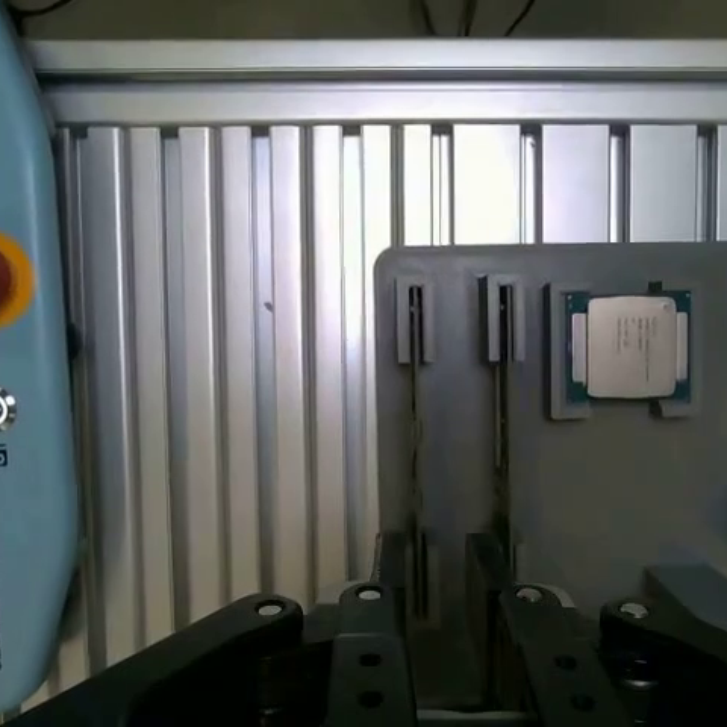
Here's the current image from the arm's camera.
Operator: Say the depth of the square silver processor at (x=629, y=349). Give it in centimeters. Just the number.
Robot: 24.8
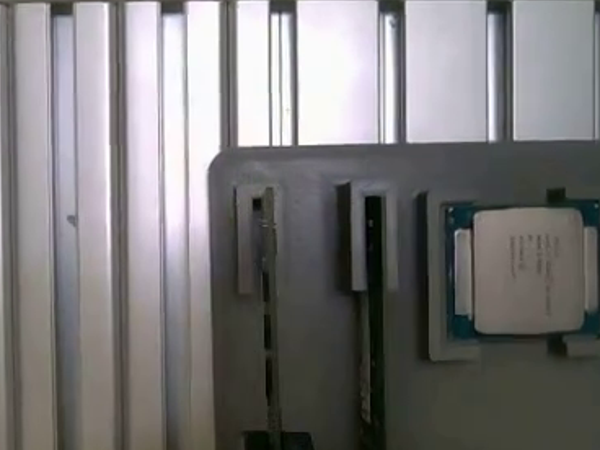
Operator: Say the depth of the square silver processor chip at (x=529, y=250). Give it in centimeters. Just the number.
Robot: 21.2
